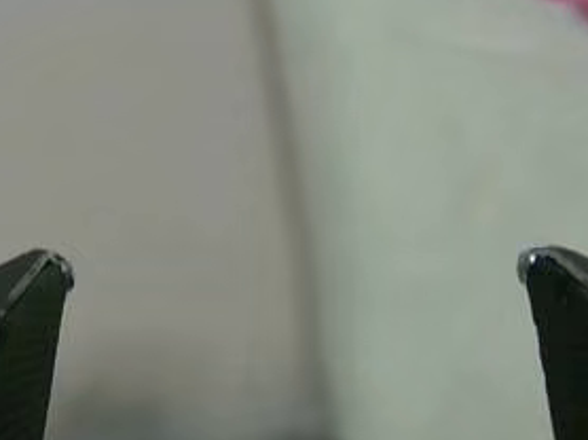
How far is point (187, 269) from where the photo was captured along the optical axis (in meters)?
0.34

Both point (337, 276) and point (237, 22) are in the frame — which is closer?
point (337, 276)

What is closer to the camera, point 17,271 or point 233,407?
point 17,271

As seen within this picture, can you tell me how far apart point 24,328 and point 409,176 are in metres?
0.25

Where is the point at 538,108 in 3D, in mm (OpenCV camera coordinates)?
(94, -43, 340)

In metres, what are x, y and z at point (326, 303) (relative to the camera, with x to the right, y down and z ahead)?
(0.012, 0.030, 0.320)

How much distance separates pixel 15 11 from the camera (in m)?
0.38

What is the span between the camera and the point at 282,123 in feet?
1.16

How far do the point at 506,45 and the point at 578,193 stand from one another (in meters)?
0.07

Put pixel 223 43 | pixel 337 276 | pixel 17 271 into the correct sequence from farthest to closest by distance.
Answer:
pixel 223 43
pixel 337 276
pixel 17 271

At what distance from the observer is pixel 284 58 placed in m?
0.35

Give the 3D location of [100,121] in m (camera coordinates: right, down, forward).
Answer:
(-0.081, -0.041, 0.358)

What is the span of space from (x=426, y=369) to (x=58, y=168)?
0.17 metres

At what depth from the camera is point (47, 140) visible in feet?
1.16

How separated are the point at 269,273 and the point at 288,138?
2.20 inches

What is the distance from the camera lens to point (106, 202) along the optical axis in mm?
345

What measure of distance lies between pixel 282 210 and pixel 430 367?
0.08 meters

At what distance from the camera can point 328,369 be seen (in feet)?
1.04

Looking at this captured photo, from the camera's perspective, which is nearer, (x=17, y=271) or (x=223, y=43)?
(x=17, y=271)

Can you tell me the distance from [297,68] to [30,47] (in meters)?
0.12

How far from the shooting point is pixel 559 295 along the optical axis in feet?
0.35

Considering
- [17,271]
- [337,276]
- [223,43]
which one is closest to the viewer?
[17,271]

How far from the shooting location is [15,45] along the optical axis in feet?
1.23
